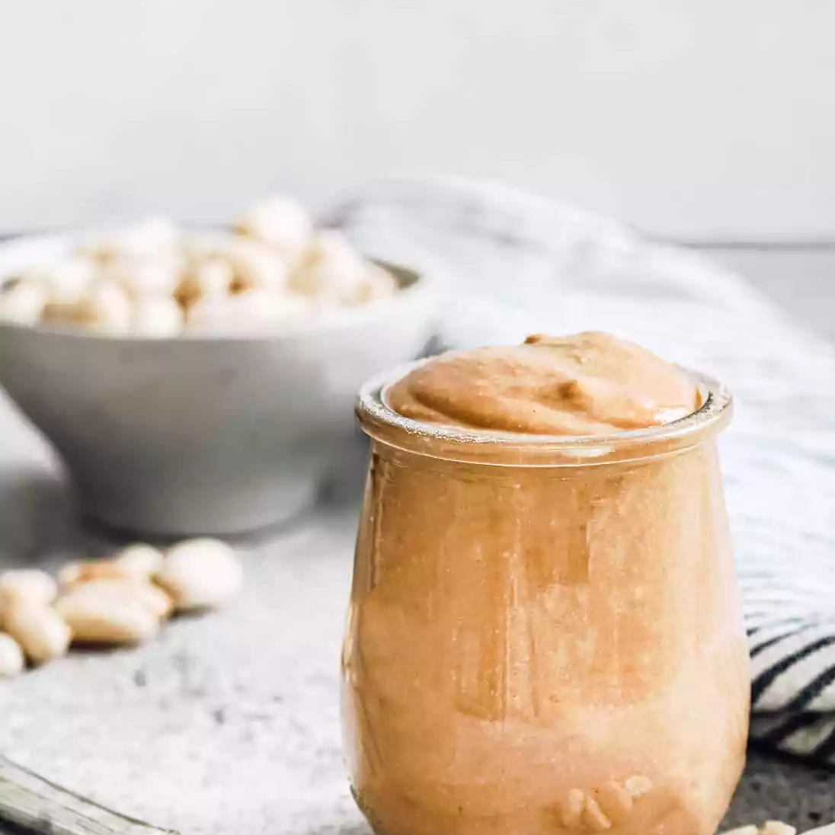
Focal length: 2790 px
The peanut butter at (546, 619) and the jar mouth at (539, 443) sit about 28 millimeters from each other.
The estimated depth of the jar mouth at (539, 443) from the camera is 429 millimeters.
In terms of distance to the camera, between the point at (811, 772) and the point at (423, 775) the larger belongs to the point at (811, 772).
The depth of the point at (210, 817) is 499 millimeters.
